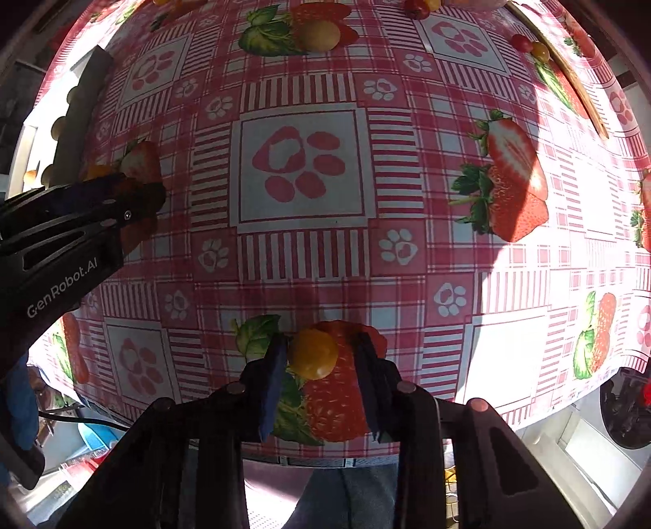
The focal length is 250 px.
### How far does point (186, 390) lie from the point of view of this shot?
5.1 in

### Estimate how far point (453, 326) lies from point (128, 346) in the physical scene.
7.9 in

### Distance of point (128, 346) from the lens?
5.1 in

